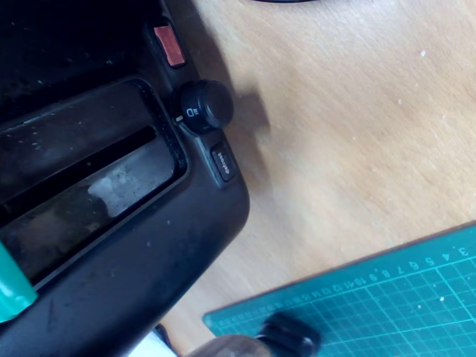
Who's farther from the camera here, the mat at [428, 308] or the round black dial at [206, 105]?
the mat
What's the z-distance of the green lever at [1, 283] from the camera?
11.7 cm
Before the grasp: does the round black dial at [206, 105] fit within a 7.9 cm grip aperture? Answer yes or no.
yes
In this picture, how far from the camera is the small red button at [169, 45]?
22.9 cm
